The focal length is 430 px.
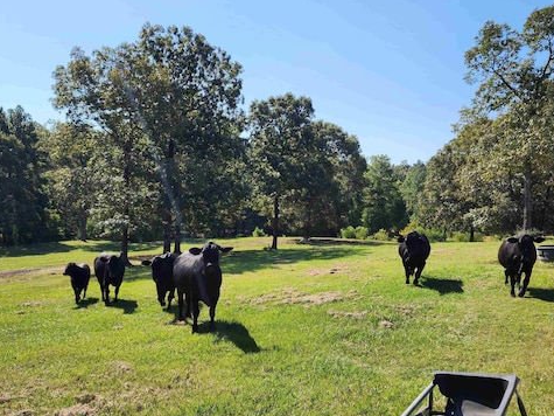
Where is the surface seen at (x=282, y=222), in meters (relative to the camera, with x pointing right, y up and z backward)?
(0.71, -1.85, -54.04)

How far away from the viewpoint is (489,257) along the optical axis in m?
20.6

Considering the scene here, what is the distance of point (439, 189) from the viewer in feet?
138

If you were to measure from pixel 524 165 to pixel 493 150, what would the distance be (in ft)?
5.77

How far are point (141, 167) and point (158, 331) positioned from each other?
1996 cm

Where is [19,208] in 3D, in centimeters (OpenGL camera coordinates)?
(-2871, -8, -4758)

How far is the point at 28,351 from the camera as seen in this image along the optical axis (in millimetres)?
9833

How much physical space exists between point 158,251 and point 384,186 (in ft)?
108

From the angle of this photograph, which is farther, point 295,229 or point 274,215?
point 295,229

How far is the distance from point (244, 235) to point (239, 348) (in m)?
59.2

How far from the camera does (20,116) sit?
58.4 metres

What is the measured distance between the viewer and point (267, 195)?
131 ft

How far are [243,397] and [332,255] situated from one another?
22.3 metres

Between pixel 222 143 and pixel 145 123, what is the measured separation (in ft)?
21.2

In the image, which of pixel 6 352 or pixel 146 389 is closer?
pixel 146 389

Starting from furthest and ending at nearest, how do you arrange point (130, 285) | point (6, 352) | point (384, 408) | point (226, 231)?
point (226, 231) > point (130, 285) > point (6, 352) > point (384, 408)

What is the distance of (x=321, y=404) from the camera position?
646 centimetres

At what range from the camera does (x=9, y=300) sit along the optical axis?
54.3 feet

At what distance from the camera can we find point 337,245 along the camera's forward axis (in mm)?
38258

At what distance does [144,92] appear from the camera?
92.9 feet

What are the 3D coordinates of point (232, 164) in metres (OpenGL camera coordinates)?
(-3.70, 3.62, -35.77)

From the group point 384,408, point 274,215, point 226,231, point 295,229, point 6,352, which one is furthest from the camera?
point 226,231

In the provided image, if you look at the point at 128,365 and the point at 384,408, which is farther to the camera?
the point at 128,365
